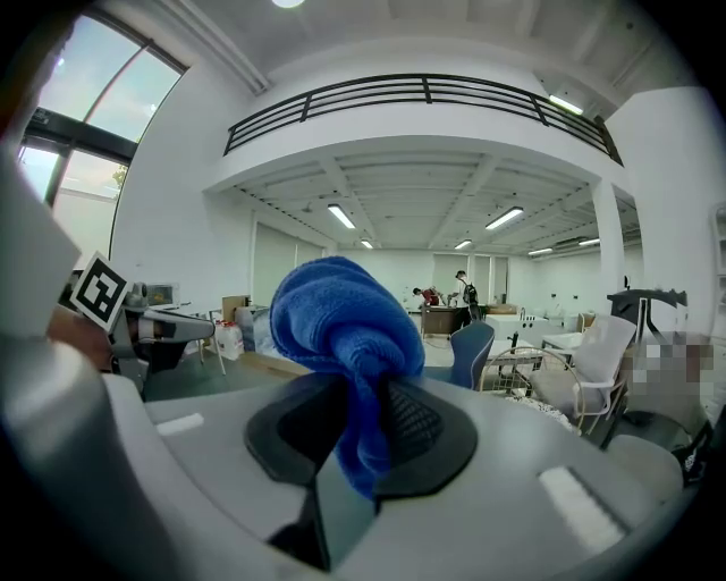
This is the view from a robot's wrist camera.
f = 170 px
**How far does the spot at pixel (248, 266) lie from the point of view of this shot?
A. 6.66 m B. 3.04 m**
B. 3.04 m

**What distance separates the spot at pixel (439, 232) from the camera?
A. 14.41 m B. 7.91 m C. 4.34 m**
C. 4.34 m

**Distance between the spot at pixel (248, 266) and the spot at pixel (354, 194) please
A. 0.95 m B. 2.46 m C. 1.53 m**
B. 2.46 m

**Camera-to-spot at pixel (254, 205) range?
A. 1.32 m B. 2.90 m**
B. 2.90 m

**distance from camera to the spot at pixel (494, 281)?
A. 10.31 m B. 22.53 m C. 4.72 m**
C. 4.72 m

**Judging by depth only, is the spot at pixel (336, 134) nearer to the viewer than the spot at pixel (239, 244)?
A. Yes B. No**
A. Yes

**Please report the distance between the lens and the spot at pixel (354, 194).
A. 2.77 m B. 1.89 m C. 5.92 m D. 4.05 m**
A. 2.77 m

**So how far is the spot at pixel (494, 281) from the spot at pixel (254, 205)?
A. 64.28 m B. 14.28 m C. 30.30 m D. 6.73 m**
D. 6.73 m

